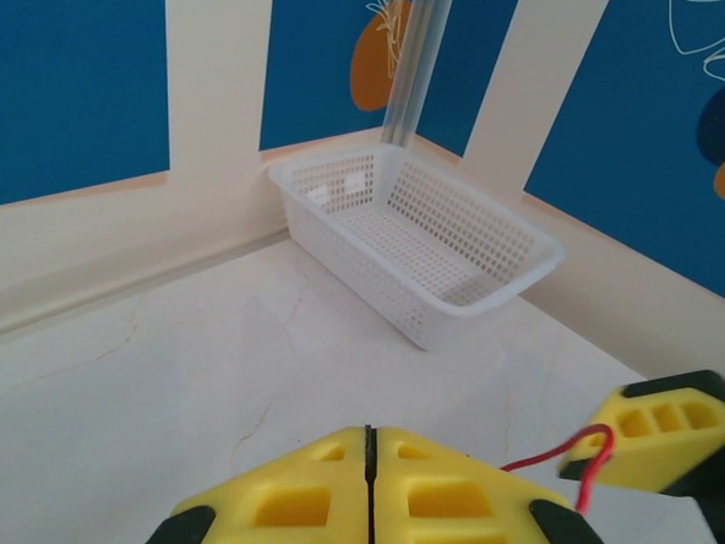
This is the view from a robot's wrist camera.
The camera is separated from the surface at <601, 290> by 68 centimeters.
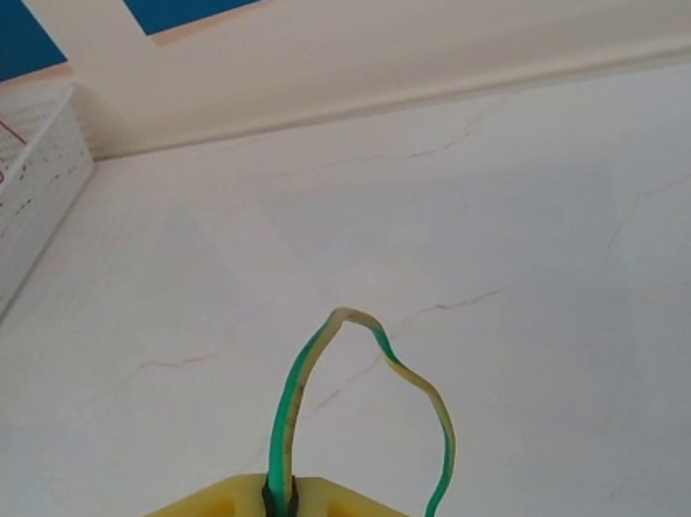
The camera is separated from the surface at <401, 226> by 53 centimeters.
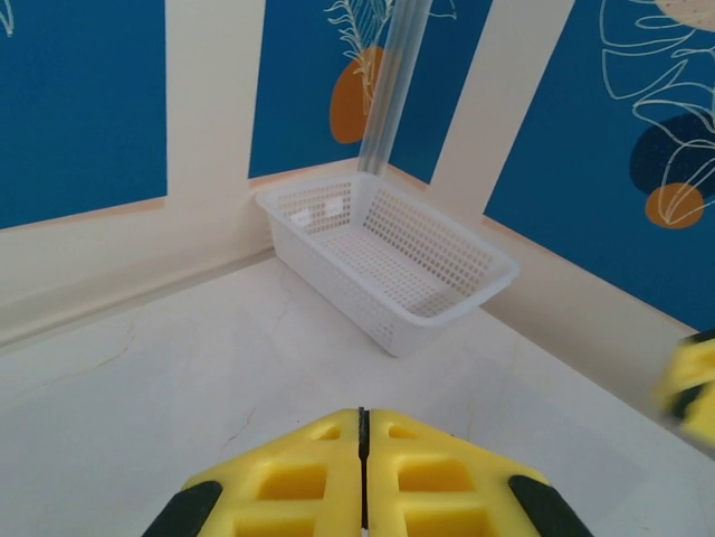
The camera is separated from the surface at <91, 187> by 47 centimeters.
